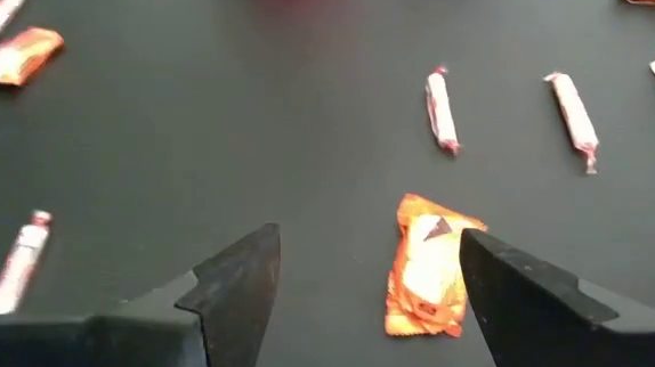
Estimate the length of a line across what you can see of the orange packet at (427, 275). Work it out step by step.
Physical size ≈ 7.3 cm
Edges: (413, 334), (444, 209)
Size in the image = √((444 - 413)² + (334 - 209)²) = 129 px
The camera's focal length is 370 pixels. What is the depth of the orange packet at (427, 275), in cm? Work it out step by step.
Distance = focal length × physical size / size in the image = 370 × 7.3 / 129 = 20.9 cm
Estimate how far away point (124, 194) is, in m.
0.275
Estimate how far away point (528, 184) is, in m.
0.248
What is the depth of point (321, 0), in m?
0.376
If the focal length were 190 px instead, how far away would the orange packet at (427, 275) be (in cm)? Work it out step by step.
Distance = focal length × physical size / size in the image = 190 × 7.3 / 129 = 10.8 cm
